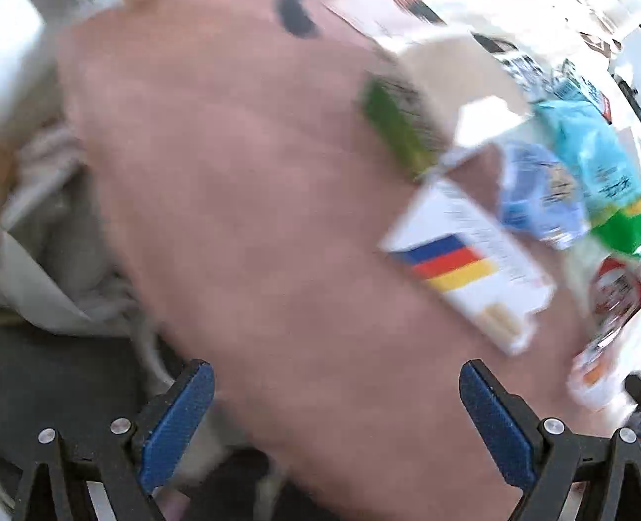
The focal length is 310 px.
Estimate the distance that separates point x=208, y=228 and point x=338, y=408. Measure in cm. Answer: 15.6 cm.
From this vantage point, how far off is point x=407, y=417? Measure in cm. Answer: 20.1 cm.
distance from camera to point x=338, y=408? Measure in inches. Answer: 7.8 in.
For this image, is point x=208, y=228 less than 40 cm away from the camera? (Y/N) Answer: Y.
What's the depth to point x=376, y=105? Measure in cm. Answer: 20.7 cm.
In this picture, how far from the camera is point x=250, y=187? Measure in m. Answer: 0.206 m.
